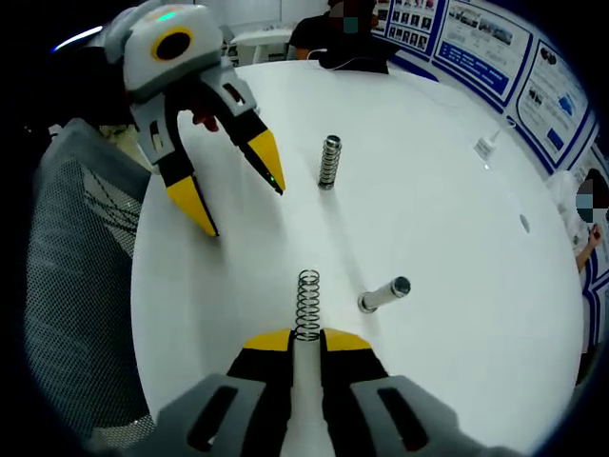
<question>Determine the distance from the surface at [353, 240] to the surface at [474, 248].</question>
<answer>roughly 155 millimetres</answer>
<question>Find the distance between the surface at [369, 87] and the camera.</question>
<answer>roughly 361 millimetres</answer>
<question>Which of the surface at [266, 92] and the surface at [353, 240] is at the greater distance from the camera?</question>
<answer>the surface at [266, 92]</answer>
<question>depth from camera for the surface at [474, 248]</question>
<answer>roughly 174 millimetres</answer>
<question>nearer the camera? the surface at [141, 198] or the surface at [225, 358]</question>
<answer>the surface at [225, 358]</answer>
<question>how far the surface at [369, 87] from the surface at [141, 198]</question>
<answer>roughly 503 millimetres</answer>
